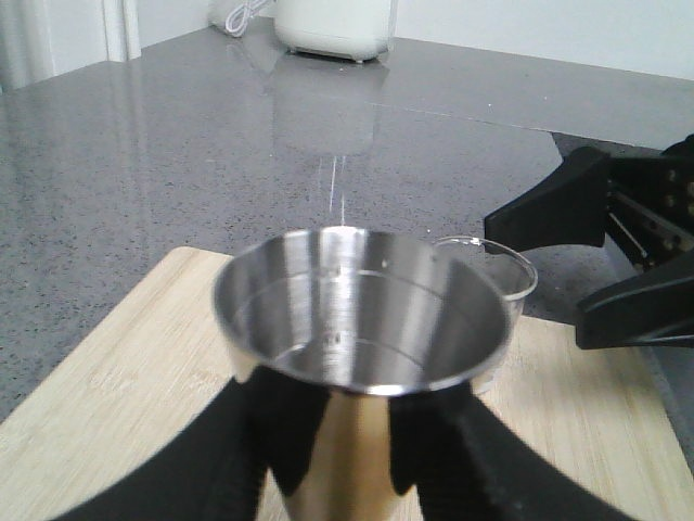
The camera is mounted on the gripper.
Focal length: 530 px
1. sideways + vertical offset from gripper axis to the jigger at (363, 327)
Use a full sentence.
Along its own axes, the gripper should go toward the jigger at (363, 327) by 0.1 inches right and 0.6 inches up.
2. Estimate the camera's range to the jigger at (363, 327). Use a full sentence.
From where the picture was taken, the jigger at (363, 327) is about 4.4 inches away.
